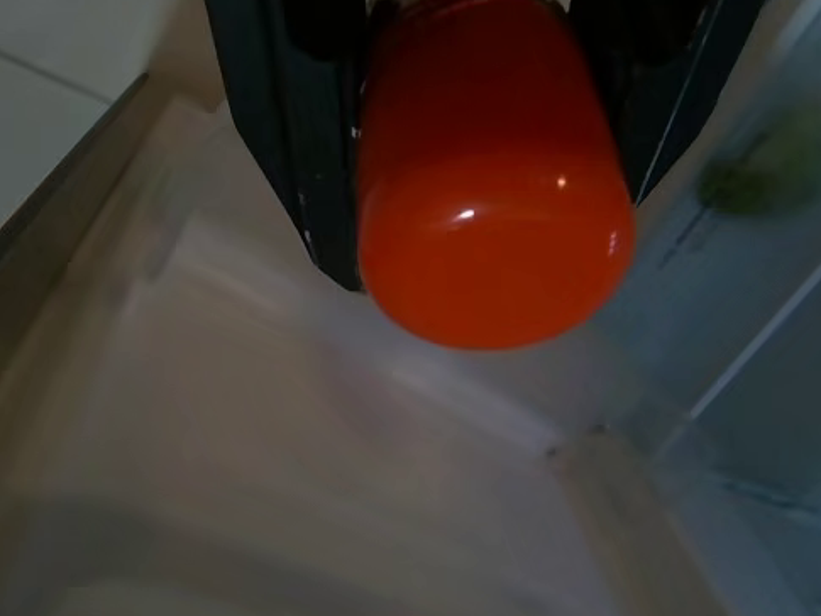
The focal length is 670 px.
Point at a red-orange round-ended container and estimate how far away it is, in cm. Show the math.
Location: (496, 215)
Opposite edges: (357, 167), (616, 162)
Size in the image = sqrt((616 - 357)^2 + (167 - 162)^2) = 259 px
True size ≈ 2.5 cm
Distance from the camera = focal length * true size / size in the image = 670 * 2.5 / 259 = 6.5 cm
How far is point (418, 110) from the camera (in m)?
0.063
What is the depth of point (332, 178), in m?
0.075
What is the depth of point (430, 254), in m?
0.064
